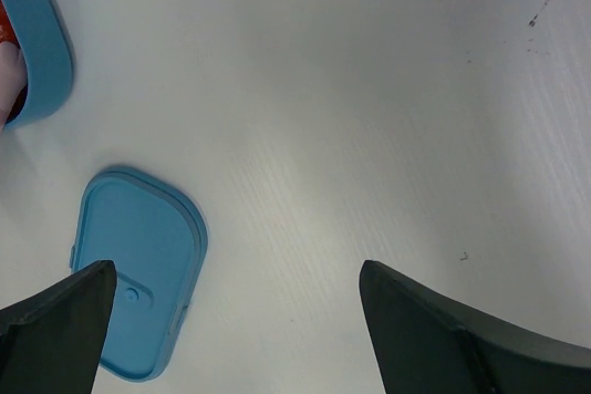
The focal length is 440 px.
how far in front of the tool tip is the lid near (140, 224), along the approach 111 mm.
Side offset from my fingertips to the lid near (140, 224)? Left by 69 mm.
